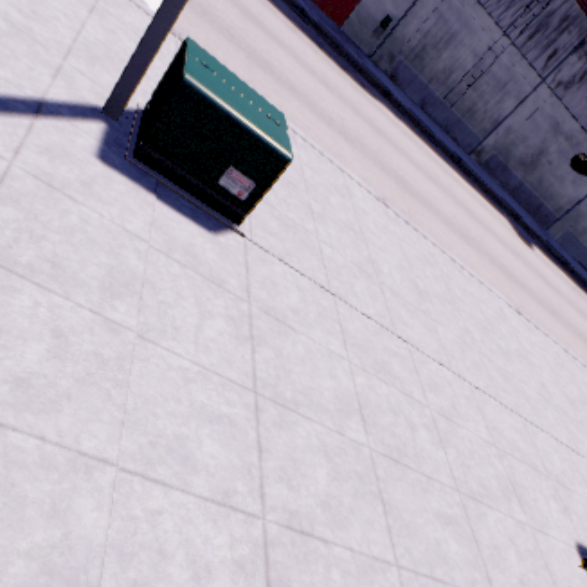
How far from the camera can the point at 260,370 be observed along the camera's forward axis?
5.18 m

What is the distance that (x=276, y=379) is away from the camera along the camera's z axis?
525 cm

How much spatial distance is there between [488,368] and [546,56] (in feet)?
89.6

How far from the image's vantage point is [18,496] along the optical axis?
2832 millimetres

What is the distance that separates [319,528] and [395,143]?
18.2 metres

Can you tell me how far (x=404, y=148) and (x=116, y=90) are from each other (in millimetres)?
16272

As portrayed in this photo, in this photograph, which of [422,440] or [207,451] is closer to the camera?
[207,451]

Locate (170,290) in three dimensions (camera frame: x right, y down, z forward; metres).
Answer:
(-1.08, 0.02, 5.10)

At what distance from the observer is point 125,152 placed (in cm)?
631

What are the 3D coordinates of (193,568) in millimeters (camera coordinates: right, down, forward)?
(-600, 1648, 3209)

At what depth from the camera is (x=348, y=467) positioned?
16.5 feet

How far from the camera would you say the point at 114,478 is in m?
3.29

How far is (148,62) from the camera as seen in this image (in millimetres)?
6337

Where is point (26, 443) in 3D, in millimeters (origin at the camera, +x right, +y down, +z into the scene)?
(-1484, 845, 3081)

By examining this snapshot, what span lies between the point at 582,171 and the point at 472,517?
33367 mm

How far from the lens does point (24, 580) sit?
254cm

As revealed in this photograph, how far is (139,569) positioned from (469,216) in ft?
66.2

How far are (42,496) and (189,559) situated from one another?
941mm

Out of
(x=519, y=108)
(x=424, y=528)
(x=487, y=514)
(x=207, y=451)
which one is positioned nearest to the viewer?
(x=207, y=451)

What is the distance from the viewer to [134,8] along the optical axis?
9879 mm

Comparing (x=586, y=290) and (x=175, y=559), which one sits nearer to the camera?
(x=175, y=559)

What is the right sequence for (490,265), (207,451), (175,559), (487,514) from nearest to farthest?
(175,559) < (207,451) < (487,514) < (490,265)

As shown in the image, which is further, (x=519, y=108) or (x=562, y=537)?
(x=519, y=108)
